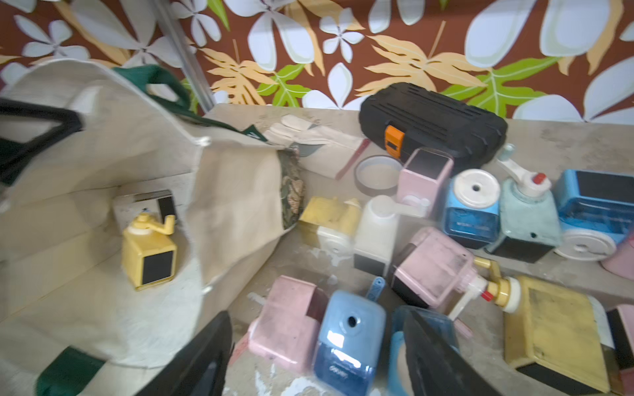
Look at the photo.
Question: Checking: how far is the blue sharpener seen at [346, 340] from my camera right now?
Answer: Approximately 198 mm

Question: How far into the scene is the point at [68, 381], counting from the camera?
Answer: Approximately 213 mm

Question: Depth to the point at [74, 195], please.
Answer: Approximately 310 mm

